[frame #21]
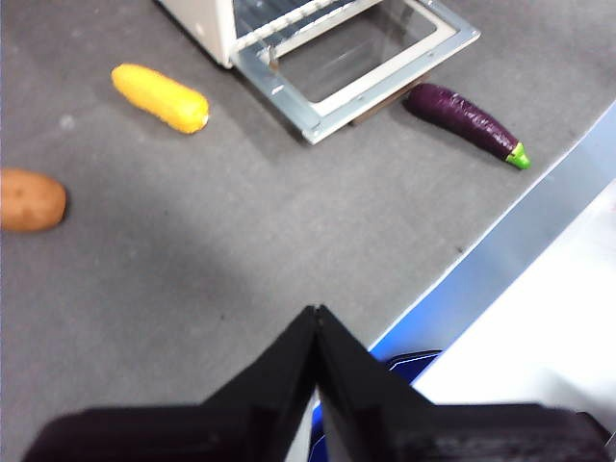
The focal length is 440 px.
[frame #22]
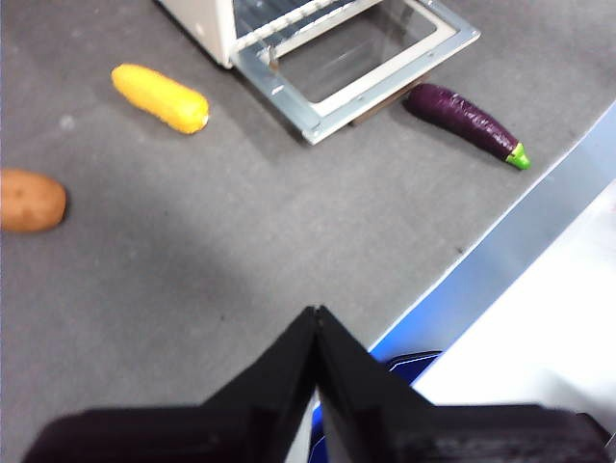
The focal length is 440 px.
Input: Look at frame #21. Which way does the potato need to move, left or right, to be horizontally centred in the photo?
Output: right
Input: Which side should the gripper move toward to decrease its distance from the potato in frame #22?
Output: left
